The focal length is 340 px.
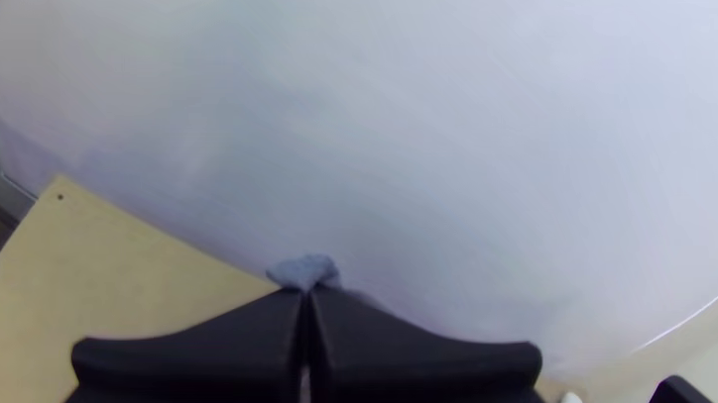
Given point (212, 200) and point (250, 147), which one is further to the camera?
point (212, 200)

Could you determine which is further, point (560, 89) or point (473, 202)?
point (473, 202)

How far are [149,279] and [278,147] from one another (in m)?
0.22

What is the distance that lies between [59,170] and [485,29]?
2.397 ft

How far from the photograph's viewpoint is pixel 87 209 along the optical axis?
0.30 m

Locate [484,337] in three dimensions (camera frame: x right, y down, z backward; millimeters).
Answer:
(287, 295, -682)

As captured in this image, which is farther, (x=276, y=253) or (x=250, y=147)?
(x=276, y=253)

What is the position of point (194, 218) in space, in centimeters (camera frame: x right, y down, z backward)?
(-26.2, 2.7, -50.5)

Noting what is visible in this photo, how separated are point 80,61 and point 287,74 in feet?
0.99

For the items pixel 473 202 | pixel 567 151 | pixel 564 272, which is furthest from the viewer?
pixel 564 272

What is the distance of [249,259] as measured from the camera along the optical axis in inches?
22.14

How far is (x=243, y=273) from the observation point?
0.38 m

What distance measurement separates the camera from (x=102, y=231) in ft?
0.99

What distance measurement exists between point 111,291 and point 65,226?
3.83 inches

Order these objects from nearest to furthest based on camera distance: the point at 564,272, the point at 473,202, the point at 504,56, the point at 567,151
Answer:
1. the point at 504,56
2. the point at 567,151
3. the point at 473,202
4. the point at 564,272

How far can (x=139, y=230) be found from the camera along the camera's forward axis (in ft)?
1.08

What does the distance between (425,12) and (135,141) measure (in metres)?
0.41

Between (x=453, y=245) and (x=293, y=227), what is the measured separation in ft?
0.78

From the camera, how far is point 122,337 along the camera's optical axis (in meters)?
0.26

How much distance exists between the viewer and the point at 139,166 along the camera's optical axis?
442 millimetres

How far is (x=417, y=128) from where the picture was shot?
0.37 meters

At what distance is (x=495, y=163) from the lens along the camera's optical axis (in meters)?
0.39

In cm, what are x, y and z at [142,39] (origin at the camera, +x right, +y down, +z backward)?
(-24.3, -19.3, -30.5)
